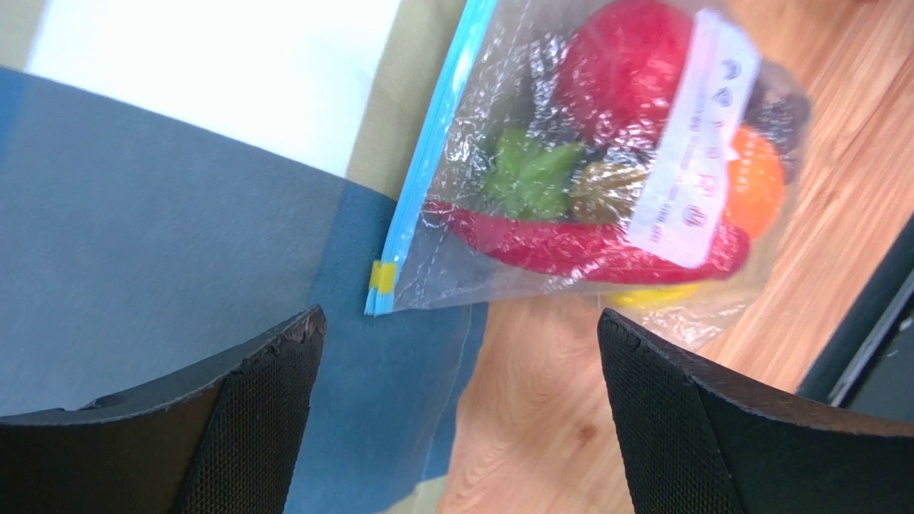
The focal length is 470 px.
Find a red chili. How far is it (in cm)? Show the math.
Pixel: (575, 250)
Edge pixels: (582, 279), (587, 223)
Span in pixels = √((587 - 582)² + (279 - 223)²) = 56 px
Real span ≈ 2.6 cm
Distance = focal length · real span / span in pixels = 470 · 2.6 / 56 = 21.8 cm
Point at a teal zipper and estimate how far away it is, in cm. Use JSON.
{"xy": [404, 230], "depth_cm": 21.6}
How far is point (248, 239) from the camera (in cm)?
19.7
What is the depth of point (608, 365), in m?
0.141
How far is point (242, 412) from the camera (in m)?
0.095
